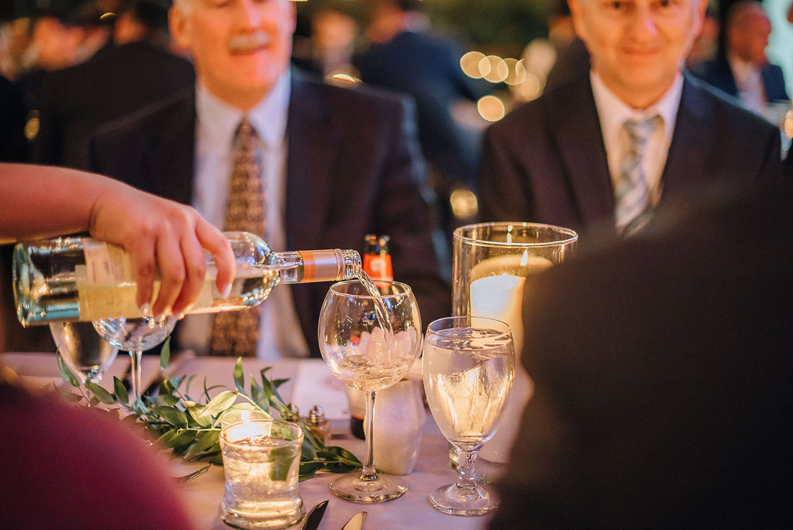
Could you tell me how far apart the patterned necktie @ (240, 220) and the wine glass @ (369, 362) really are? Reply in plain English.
About 2.1 feet.
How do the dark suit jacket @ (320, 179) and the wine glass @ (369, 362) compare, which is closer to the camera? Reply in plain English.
The wine glass, by the look of it.
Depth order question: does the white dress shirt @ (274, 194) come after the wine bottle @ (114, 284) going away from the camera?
Yes.
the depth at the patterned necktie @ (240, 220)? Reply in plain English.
5.3 feet.
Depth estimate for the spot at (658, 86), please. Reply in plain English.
Depth: 5.1 feet.
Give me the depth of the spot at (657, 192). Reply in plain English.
Approximately 5.1 feet.
